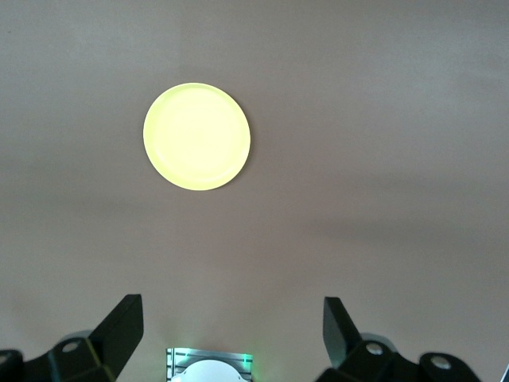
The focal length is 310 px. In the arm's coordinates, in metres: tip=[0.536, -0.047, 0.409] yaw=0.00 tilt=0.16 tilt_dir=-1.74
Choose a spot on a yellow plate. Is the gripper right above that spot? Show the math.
Yellow plate: pixel (196, 138)
Where the gripper would land: (254, 162)
Gap right in the image ≈ -0.101 m
Gap up in the image ≈ 0.044 m
Image right, in the arm's axes = (cos(yaw), sin(yaw)) = (cos(0.00), sin(0.00)) = (1.000, 0.000)
Image up, in the arm's axes = (-sin(yaw), cos(yaw)) = (0.000, 1.000)
Move = gap right × image right + gap up × image up = -0.101 × (1.000, 0.000) + 0.044 × (0.000, 1.000) = (-0.101, 0.044) m
New position = tip + move = (0.536, -0.047) + (-0.101, 0.044) = (0.435, -0.003) m
Length of the move = √((-0.101)² + 0.044²) = 0.110 m
Lined up (within 0.02 m)? 0.110 ≥ 0.02, so no
